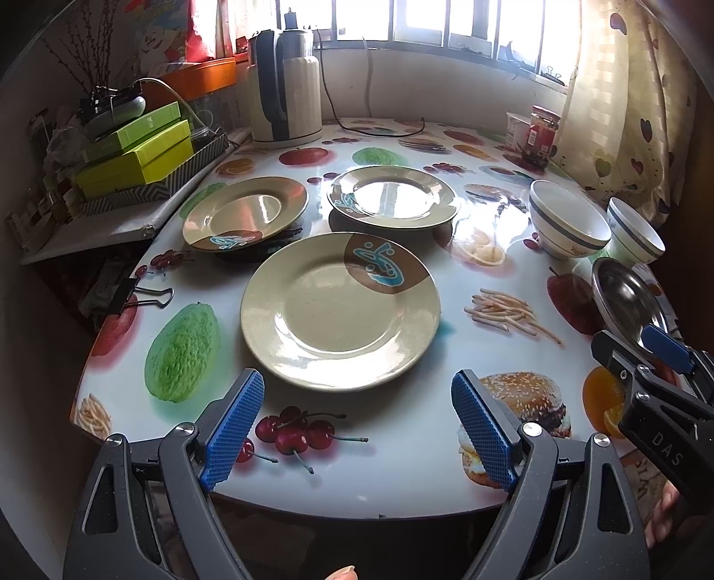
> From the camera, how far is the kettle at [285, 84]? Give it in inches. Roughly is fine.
Roughly 14 in.
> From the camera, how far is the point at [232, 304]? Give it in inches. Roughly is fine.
Roughly 8 in.
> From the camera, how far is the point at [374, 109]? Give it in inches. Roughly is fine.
Roughly 23 in.
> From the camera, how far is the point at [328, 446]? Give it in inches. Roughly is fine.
Roughly 6 in.
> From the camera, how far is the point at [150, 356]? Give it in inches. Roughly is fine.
Roughly 7 in.
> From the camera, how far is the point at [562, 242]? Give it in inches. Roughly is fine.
Roughly 8 in.
